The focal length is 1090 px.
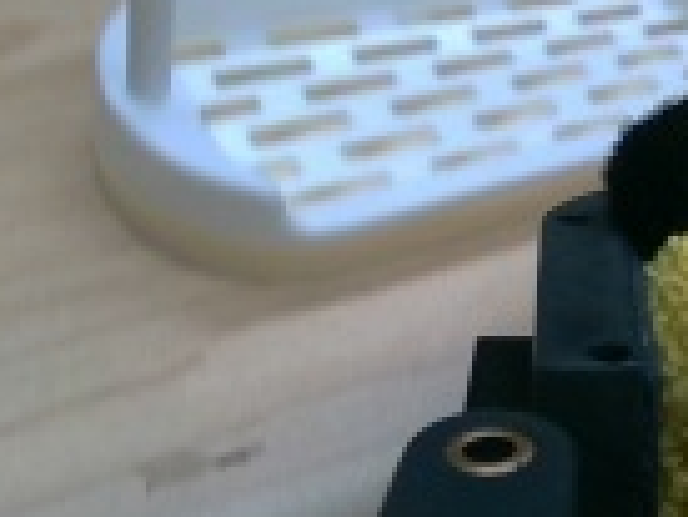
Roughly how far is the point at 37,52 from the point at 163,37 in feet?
0.21

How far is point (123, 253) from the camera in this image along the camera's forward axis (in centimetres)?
21.4

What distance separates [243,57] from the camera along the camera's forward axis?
0.24 meters

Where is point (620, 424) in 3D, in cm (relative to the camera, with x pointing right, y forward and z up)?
(2.0, 7.6, -1.2)

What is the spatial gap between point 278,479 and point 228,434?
0.47 inches

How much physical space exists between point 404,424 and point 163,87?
7.3cm

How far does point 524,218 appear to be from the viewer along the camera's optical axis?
0.767 feet

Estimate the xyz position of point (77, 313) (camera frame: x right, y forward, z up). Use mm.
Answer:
(-45, 204, -9)

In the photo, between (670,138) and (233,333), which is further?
(233,333)

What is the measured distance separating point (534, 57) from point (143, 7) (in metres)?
0.10

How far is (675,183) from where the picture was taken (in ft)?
0.30

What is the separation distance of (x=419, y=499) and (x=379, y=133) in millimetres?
166

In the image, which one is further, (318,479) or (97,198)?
(97,198)

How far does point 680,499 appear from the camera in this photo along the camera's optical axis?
88 millimetres

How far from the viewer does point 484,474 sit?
69 millimetres

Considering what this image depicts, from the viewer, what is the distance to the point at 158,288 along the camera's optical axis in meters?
0.21

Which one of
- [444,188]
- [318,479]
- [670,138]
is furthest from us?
[444,188]

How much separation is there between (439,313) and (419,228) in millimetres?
18

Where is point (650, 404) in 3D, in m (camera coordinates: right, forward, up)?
(0.022, 0.076, -0.010)

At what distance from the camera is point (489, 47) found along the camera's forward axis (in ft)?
0.83

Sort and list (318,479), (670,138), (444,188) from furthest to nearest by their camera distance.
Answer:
1. (444,188)
2. (318,479)
3. (670,138)

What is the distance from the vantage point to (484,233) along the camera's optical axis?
0.23 m

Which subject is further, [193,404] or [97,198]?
[97,198]
